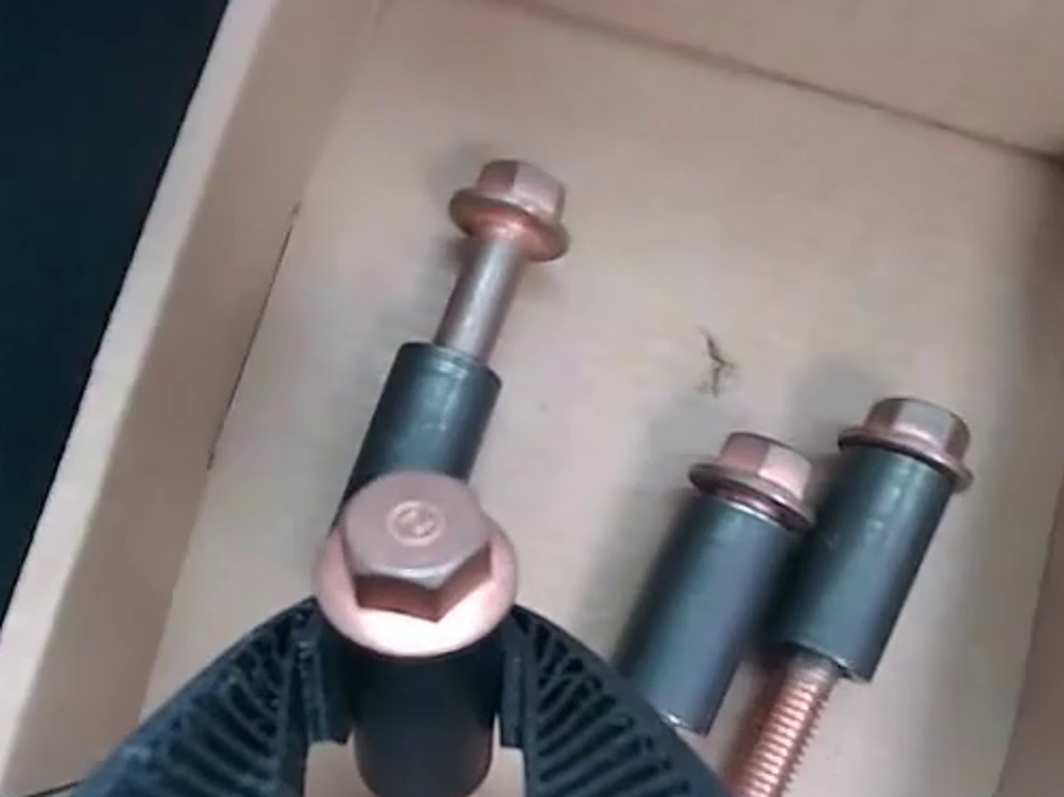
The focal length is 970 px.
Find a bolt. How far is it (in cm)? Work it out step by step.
Pixel: (510, 212)
Edge pixels: (496, 341), (516, 161)
Apparent size = √((516 - 496)² + (341 - 161)²) = 181 px
Actual size ≈ 3.0 cm
Distance from the camera = focal length · actual size / apparent size = 970 · 3.0 / 181 = 16.1 cm
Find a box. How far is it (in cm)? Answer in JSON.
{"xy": [841, 180], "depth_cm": 17.4}
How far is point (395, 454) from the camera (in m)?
0.151
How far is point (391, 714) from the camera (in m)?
0.115
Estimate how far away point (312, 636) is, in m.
0.117
